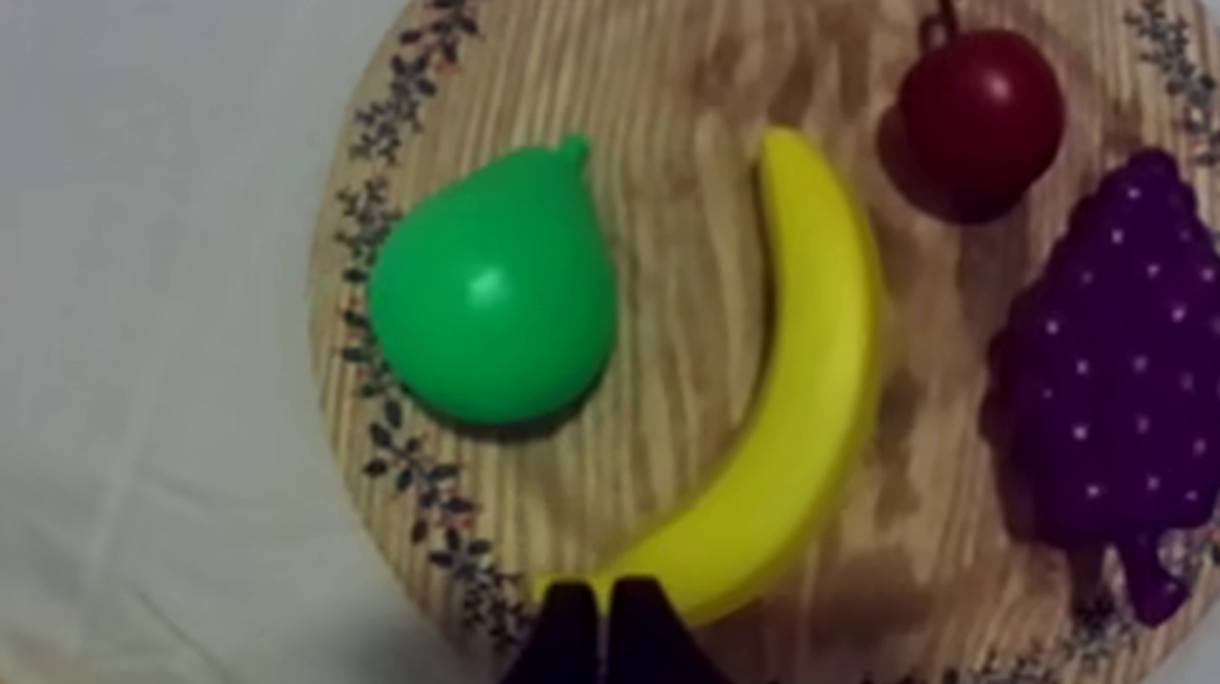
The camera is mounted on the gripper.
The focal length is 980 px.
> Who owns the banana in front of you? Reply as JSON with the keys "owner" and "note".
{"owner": null, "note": "I can't tell who owns it from the photo."}
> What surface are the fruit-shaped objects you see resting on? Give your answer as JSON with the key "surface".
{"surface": "a round wooden board with a leafy pattern around its edge"}
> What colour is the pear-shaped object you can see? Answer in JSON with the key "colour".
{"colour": "green"}
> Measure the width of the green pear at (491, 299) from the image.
6.8 centimeters.
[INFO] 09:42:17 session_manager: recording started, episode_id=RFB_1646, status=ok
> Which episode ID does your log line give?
The episode ID is RFB_1646.
